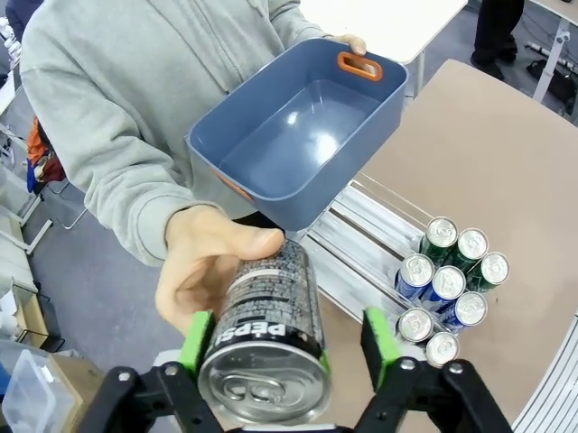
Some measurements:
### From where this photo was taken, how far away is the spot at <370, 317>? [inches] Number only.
5.3

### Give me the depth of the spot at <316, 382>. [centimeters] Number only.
10.5

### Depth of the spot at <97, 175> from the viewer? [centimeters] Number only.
37.5

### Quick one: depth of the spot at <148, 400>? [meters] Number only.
0.087

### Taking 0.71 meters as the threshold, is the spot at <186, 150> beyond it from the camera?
Nope

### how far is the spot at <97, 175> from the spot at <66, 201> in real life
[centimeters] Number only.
244.8

